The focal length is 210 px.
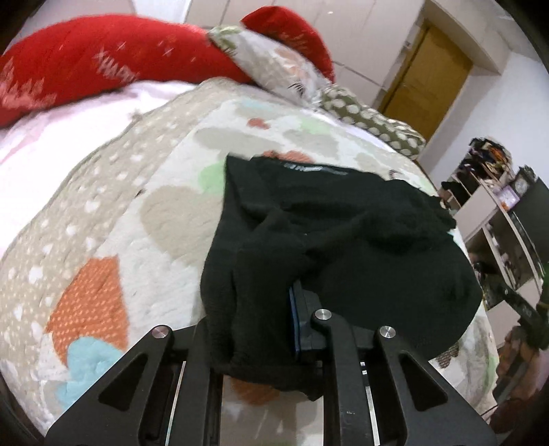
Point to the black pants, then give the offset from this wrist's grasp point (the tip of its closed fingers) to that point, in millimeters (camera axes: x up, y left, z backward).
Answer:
[329,240], offset (20, -53, -57)

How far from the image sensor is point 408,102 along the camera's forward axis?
2070mm

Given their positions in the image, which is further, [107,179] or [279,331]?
[107,179]

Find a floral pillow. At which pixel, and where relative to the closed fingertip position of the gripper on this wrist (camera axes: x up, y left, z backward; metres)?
(275, 65), offset (0.499, -0.009, -0.361)

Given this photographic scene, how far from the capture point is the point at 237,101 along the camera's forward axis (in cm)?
42.3

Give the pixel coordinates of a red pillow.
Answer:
(89, 65)

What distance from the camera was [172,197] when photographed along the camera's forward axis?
205 millimetres

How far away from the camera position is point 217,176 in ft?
0.814

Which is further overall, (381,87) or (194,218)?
(381,87)

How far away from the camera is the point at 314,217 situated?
0.215m

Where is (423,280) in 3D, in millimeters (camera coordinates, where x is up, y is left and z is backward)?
(-72, -196, -214)

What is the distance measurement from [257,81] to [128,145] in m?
0.493

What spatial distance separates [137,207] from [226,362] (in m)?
0.178

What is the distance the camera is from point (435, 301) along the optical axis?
0.197 m

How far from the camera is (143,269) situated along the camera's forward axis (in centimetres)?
14.6

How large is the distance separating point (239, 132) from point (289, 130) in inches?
4.60

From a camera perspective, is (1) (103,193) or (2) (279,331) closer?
(2) (279,331)

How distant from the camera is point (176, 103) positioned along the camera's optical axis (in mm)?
331

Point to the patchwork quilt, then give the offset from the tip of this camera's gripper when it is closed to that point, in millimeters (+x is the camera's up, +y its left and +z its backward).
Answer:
(113, 220), offset (39, 151, -30)

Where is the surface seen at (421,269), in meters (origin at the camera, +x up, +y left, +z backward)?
(-0.060, -0.199, -0.226)

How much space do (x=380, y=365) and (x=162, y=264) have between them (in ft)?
0.539
